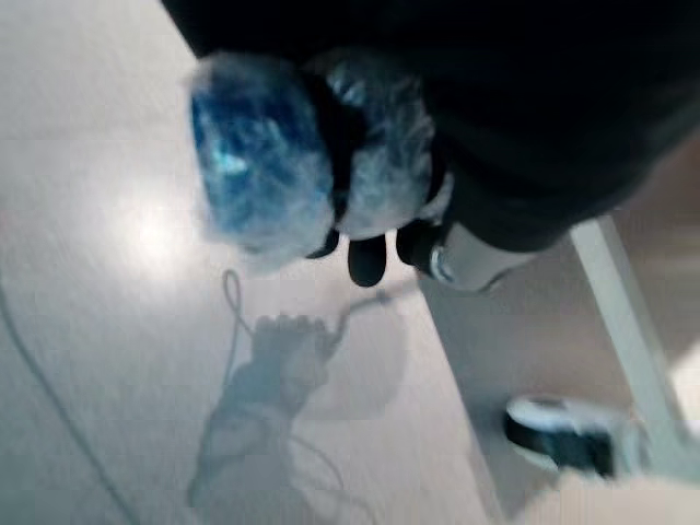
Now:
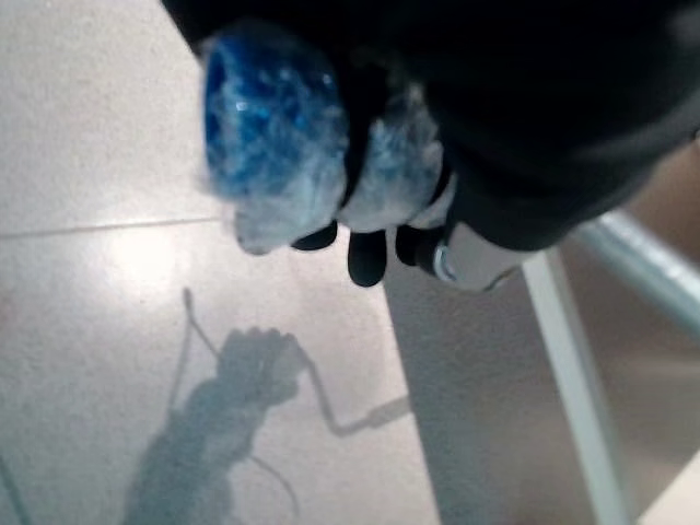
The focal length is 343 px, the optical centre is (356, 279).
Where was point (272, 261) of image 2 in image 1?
hidden
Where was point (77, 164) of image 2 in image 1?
[36, 69]
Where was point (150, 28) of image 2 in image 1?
out of view
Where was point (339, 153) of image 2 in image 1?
on the gripper
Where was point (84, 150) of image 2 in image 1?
[41, 54]
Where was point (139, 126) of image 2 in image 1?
[94, 25]
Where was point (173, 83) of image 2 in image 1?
out of view
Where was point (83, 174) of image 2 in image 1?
[44, 79]
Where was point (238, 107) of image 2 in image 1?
moved
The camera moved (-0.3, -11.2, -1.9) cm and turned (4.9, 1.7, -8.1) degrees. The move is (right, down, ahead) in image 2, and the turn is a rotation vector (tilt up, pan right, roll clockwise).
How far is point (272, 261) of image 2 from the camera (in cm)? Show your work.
Same point in image 1: hidden, so can't triangulate
Depth by eye ≈ 48.2 cm
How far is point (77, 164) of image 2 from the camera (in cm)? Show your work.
Same point in image 1: (36, 69)
Lens distortion: small
Corrected for the turn = (36, 69) rotated by (-4.9, -1.7, 8.1) degrees = (64, 61)
Disparity in y = 61 - 164 = -103 px
Pixels from centre = 61 - 279 = -218 px
Depth = (focal length · move down - pixels from centre · move ahead) / disparity = (343 · (-11.2) - (-218) · (-1.9)) / (-103) = (-3841.6 - 414.2) / (-103) = -4255.8 / (-103) = 41.3 cm
